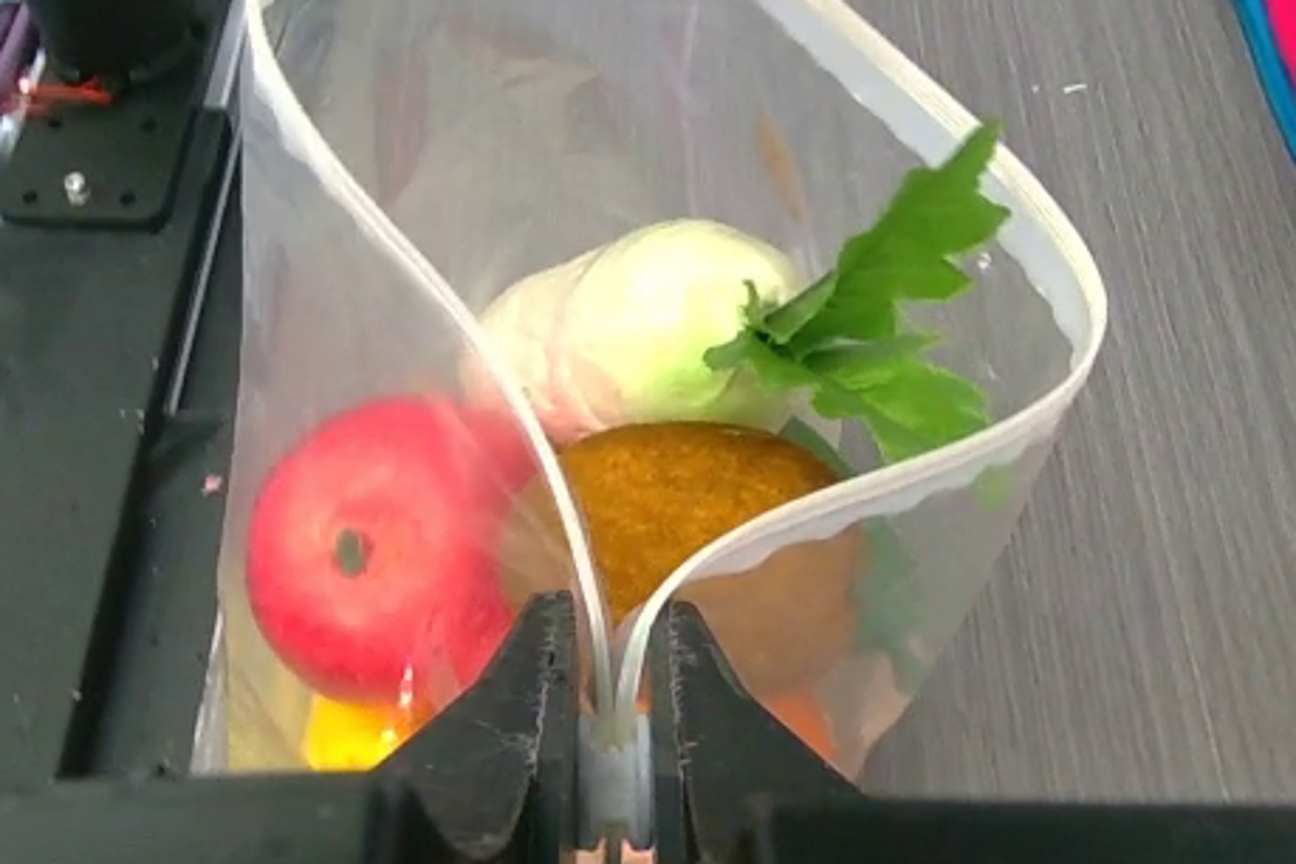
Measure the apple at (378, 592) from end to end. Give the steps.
Actual span: about 6.4 cm
Opposite edges: (364, 699), (404, 397)
Apparent span = sqrt((404 - 364)^2 + (699 - 397)^2) = 305 px
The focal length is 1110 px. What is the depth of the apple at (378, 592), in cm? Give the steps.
Distance from the camera = focal length * actual span / apparent span = 1110 * 6.4 / 305 = 23.3 cm
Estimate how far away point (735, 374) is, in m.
0.21
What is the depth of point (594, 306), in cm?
22.0
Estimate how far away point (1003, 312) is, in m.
0.19
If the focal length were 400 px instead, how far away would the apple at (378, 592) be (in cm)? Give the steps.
Distance from the camera = focal length * actual span / apparent span = 400 * 6.4 / 305 = 8.4 cm
